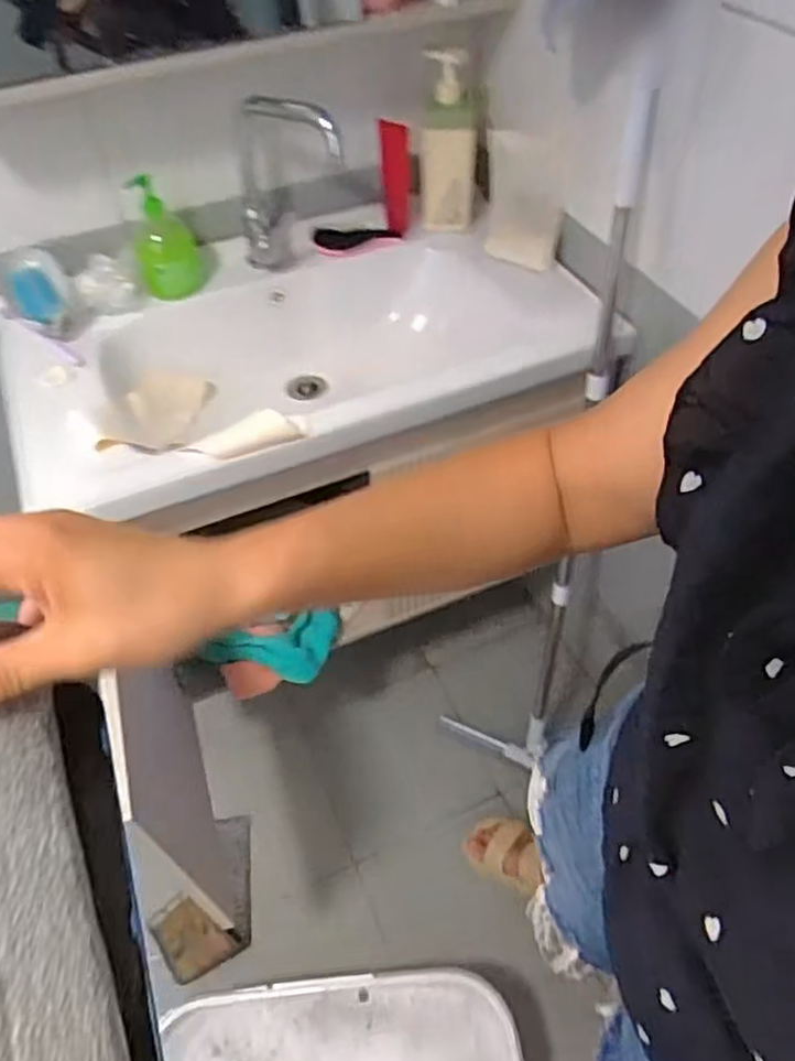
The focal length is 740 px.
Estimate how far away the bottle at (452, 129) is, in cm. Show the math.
Edge pixels: (453, 47), (443, 231)
Physical size: about 26.7 cm
Size in pixels = sqrt((453 - 443)^2 + (231 - 47)^2) = 184 px
Depth = focal length * physical size / size in pixels = 740 * 26.7 / 184 = 107.4 cm
